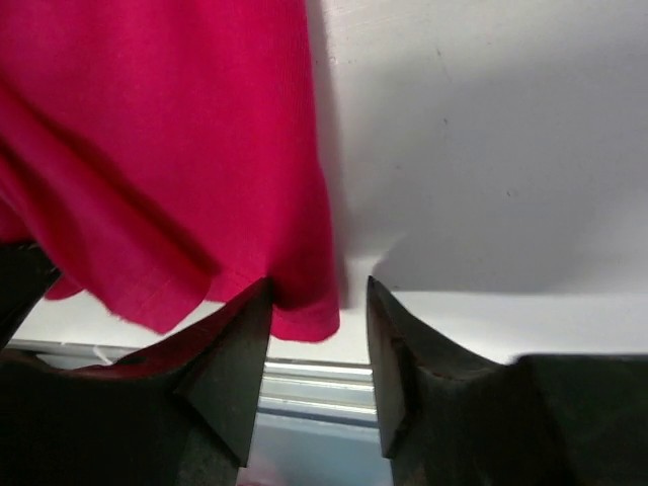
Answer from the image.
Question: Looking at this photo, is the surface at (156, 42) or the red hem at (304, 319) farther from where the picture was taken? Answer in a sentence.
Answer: Of the surface at (156, 42) and the red hem at (304, 319), the more remote from the camera is the red hem at (304, 319).

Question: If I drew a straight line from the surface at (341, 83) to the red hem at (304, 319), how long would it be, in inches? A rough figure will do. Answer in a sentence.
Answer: The Euclidean distance from the surface at (341, 83) to the red hem at (304, 319) measures 3 in.

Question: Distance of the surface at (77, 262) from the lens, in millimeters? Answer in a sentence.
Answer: From the lens, the surface at (77, 262) is about 148 mm away.

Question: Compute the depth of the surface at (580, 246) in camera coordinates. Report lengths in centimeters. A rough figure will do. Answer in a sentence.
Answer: The estimated depth of the surface at (580, 246) from the camera is 11 cm.

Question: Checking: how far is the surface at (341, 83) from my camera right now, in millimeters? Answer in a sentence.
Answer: The estimated depth of the surface at (341, 83) from the camera is 100 mm.

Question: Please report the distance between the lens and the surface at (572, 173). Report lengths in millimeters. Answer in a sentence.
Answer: Relative to the camera, the surface at (572, 173) sits at a depth of 100 mm.

